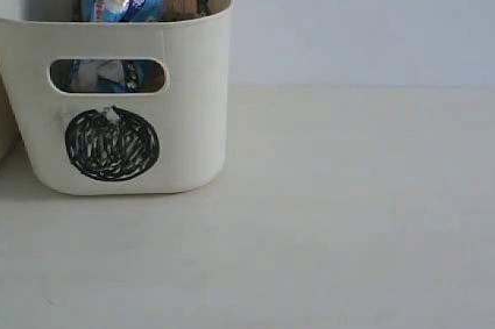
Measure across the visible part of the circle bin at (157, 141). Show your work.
Physical span ≈ 15.7 cm
Opposite edges: (5, 83), (227, 83)
Span in the image = 227 − 5 = 222 px
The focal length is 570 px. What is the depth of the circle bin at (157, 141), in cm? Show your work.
Depth = focal length × physical span ÷ span in the image = 570 × 15.7 ÷ 222 = 40.3 cm
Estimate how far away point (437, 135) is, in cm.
57.5
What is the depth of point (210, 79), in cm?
42.4
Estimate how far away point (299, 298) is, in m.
0.377
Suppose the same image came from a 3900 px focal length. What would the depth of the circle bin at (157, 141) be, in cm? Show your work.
Depth = focal length × physical span ÷ span in the image = 3900 × 15.7 ÷ 222 = 275.8 cm
